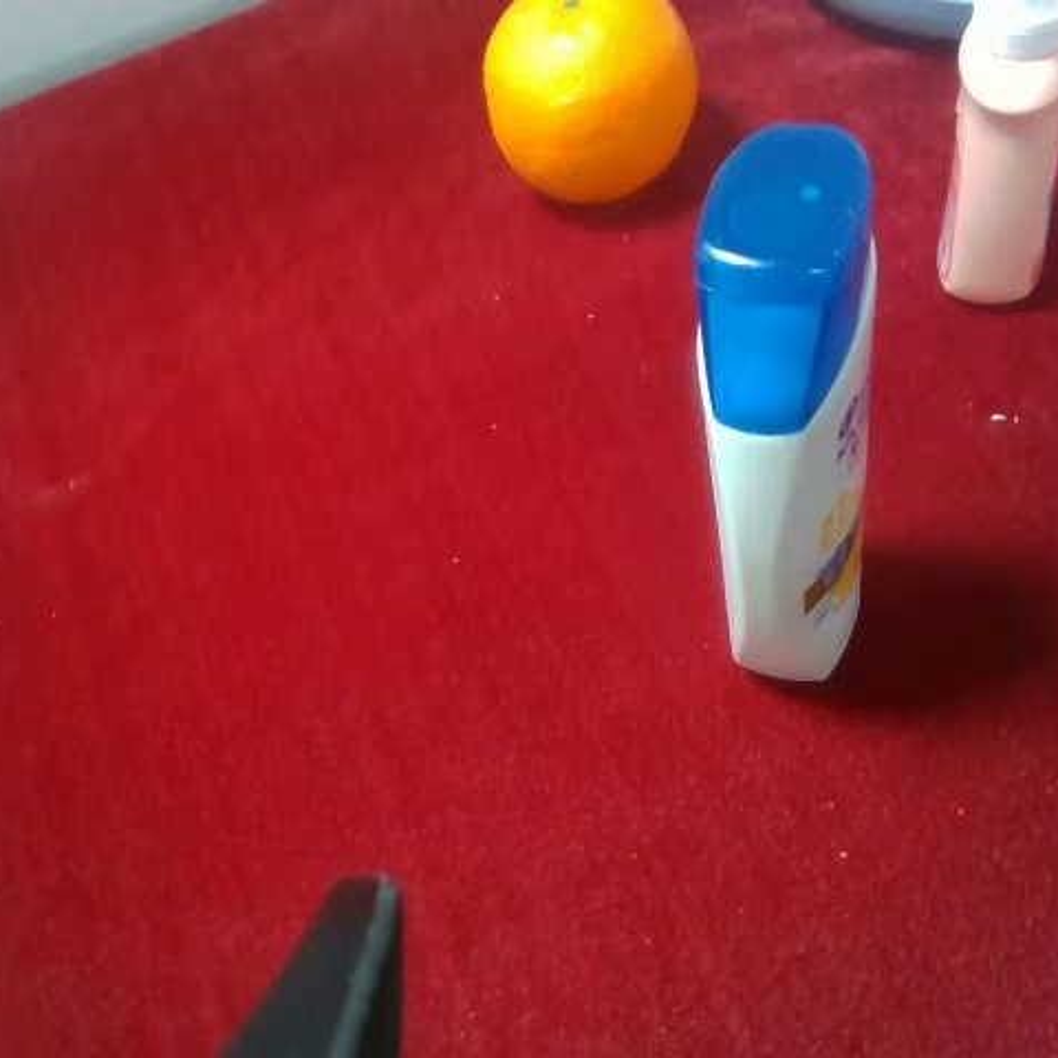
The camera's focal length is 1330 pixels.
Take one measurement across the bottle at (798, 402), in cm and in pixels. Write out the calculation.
True span ≈ 3.6 cm
Opposite edges: (704, 402), (867, 402)
Span in the image = 867 - 704 = 163 px
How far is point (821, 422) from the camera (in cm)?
27.2
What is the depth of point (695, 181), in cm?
46.8
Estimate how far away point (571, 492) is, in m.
0.409
